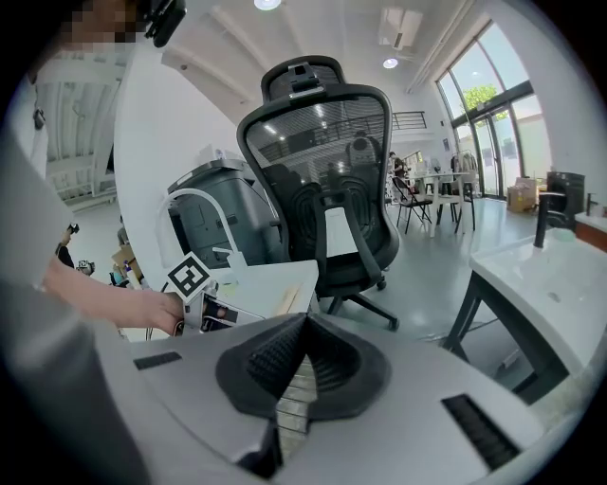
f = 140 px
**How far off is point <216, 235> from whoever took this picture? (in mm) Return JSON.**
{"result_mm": 735}

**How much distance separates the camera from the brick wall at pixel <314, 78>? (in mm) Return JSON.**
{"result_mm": null}

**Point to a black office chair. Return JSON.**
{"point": [321, 171]}

